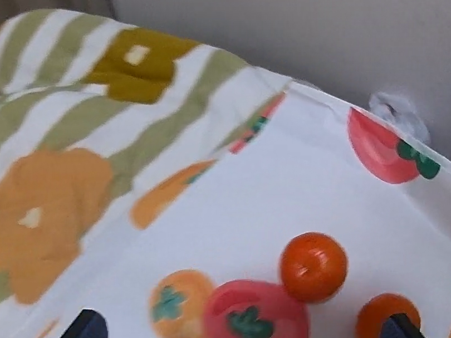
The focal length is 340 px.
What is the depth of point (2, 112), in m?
0.499
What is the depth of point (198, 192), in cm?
24.4
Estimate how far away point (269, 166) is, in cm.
25.3
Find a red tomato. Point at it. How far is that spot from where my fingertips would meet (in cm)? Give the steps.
Where the fingertips would meet: pixel (243, 307), depth ≈ 13.1 cm
Red tomato: pixel (254, 326), depth ≈ 19.2 cm
Forward = object depth − fingertip depth = 19.2 − 13.1 = 6.1 cm
Right of the fingertips ≈ 0.6 cm
Down from the fingertips ≈ 2.8 cm
Straight-line distance = √(forward² + right² + down²) = √(6.1² + 0.6² + 2.8²) = 6.7 cm
